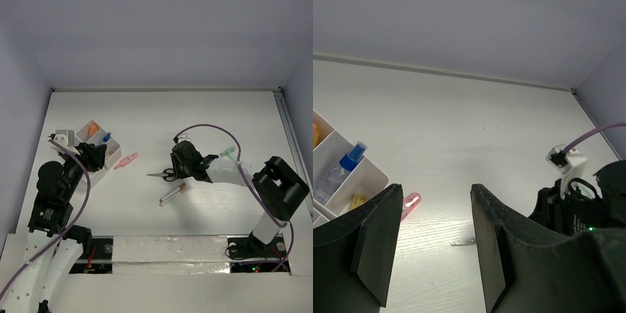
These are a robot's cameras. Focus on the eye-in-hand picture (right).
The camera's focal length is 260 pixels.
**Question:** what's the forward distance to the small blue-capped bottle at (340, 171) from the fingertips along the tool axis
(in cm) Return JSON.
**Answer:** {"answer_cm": 12.8}

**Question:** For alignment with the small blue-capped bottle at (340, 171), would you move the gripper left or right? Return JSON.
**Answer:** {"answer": "left"}

